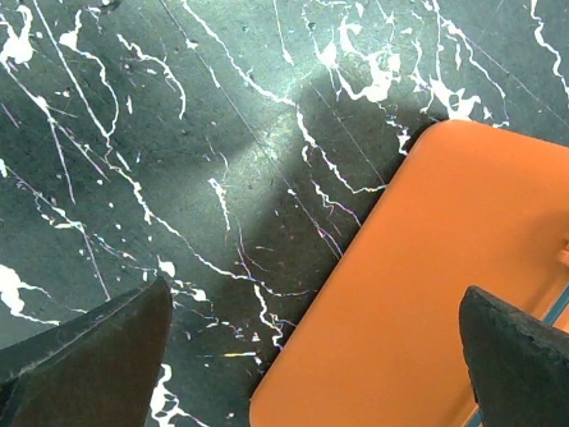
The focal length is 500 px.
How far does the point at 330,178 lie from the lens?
251 mm

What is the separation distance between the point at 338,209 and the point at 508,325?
0.16 metres

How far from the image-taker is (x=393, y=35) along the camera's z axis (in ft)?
0.77

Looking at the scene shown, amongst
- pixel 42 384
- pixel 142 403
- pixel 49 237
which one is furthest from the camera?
pixel 49 237

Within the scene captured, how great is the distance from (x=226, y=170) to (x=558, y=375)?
175 mm

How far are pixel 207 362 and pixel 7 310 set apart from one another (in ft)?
0.32

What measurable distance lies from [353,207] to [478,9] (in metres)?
0.12

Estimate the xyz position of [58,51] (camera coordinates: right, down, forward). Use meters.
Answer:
(-0.087, -0.062, 0.199)

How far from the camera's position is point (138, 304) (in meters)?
0.13

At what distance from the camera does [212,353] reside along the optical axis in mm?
267

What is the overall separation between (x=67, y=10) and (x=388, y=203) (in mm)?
161

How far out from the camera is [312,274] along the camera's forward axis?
0.878 ft

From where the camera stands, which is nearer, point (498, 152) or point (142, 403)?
point (142, 403)

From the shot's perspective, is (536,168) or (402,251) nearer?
(536,168)

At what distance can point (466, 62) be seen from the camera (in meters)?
0.25

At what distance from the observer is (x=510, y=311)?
0.373 feet

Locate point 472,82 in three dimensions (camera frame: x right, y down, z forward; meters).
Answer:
(0.097, -0.068, 0.255)

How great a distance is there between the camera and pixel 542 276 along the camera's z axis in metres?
0.15

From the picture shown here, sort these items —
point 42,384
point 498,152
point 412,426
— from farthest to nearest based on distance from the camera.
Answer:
point 498,152 → point 412,426 → point 42,384

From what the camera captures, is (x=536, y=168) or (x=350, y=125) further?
(x=350, y=125)

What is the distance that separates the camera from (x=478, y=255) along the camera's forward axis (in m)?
0.18

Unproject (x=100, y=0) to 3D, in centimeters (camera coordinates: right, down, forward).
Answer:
(-7.0, -8.1, 19.7)

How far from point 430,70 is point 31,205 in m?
0.19
